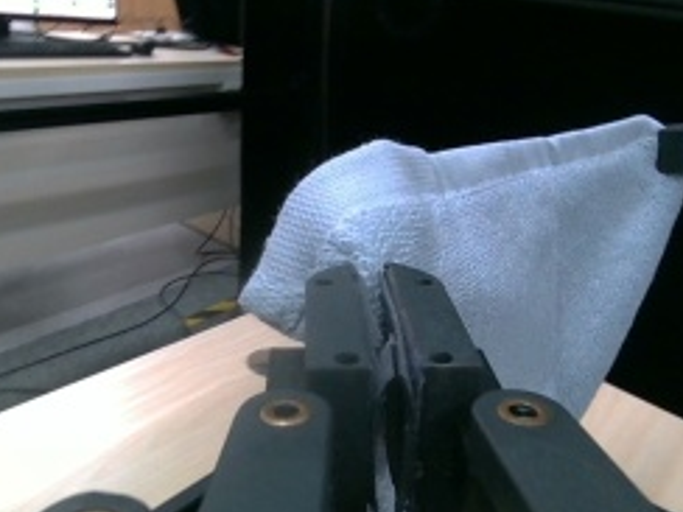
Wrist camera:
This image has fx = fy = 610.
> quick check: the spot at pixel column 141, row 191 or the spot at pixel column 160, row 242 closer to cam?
spot at pixel column 141, row 191
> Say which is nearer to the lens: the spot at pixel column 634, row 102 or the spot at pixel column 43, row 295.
spot at pixel column 634, row 102
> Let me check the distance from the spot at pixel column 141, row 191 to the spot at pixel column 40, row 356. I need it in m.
0.56
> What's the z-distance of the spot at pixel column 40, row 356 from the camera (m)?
1.62
